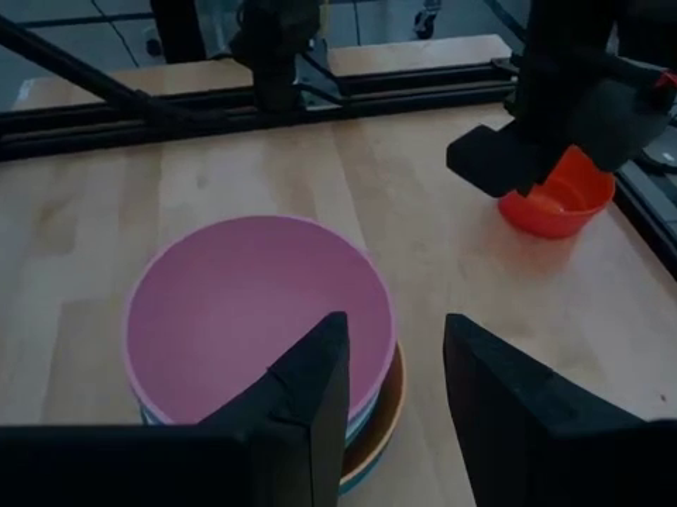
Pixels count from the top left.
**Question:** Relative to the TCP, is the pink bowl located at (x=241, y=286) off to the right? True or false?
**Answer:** false

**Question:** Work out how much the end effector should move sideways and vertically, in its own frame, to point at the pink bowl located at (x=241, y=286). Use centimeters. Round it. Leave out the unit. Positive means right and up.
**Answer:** -8, -7

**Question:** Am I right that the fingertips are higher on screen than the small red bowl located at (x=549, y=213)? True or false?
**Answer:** false

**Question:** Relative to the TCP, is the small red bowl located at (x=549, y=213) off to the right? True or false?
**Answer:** true

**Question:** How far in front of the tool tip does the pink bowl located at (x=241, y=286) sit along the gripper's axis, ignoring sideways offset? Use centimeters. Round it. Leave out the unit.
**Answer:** 19

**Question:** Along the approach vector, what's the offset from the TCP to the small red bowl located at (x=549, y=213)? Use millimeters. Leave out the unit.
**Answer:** 362

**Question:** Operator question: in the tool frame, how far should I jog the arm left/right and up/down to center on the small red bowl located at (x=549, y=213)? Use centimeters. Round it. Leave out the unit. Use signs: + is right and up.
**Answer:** 19, -7

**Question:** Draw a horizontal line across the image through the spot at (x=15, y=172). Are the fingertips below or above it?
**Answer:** below

